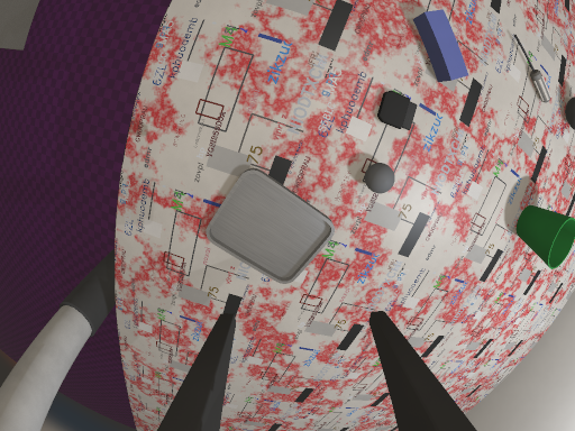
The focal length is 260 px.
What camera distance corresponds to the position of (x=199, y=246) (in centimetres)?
32.4

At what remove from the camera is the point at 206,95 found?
25.8cm

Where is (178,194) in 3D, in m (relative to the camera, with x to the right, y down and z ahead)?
(-0.133, -0.025, 0.298)

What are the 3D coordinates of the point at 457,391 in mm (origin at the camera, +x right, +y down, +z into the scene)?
(504, 520, 534)

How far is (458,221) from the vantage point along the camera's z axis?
0.326 metres

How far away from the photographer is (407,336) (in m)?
0.406

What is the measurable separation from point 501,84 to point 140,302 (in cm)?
64.0

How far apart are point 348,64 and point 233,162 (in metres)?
0.171

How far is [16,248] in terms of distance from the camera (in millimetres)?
1341

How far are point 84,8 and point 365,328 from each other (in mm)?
1910

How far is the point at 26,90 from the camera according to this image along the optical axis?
3.079 feet

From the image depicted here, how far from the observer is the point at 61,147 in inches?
43.69

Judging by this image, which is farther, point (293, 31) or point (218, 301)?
point (218, 301)

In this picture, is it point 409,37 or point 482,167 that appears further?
point 482,167

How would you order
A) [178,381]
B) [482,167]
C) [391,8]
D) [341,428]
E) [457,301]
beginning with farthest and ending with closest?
[341,428] > [178,381] > [457,301] > [482,167] > [391,8]

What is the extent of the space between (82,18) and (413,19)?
168.8 cm

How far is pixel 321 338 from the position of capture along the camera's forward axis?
1.291ft

